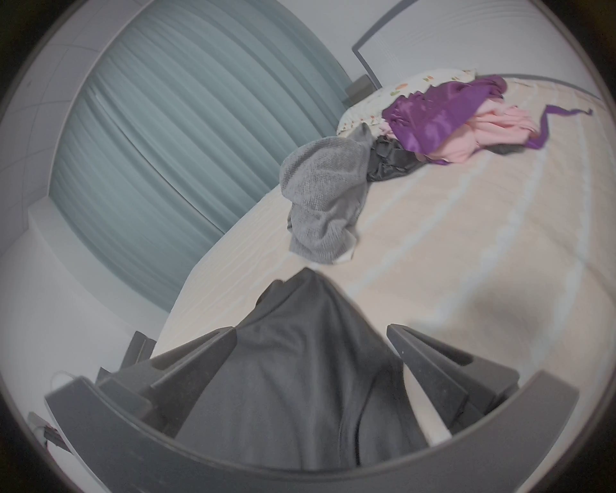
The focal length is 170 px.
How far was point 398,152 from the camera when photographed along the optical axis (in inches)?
9.49

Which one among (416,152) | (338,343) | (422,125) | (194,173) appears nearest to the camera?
(338,343)

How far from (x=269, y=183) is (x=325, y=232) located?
1268mm

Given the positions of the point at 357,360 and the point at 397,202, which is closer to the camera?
the point at 357,360

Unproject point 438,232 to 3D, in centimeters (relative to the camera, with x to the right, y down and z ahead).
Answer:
(13.3, -1.5, 14.2)

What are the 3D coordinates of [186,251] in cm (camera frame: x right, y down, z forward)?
(-122.9, 5.0, 145.8)

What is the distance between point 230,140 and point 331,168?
1253 millimetres

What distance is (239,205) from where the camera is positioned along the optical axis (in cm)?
135.3

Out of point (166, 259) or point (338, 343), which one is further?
point (166, 259)

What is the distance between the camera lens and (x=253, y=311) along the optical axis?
201mm

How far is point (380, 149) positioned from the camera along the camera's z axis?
0.27 metres

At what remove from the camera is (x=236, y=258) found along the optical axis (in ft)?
1.66

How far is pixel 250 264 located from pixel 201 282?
450 mm

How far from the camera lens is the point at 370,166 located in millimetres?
275

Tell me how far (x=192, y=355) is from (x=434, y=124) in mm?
330

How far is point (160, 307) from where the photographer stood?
5.889ft

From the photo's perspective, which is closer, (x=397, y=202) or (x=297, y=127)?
(x=397, y=202)

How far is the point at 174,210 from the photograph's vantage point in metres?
1.24

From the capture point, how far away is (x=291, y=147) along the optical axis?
47.22 inches

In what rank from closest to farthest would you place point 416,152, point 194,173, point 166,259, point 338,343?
point 338,343
point 416,152
point 194,173
point 166,259

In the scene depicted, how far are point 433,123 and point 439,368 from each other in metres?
0.28

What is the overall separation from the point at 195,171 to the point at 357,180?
4.637ft

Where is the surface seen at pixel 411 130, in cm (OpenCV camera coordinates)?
(15.8, -17.6, 19.5)
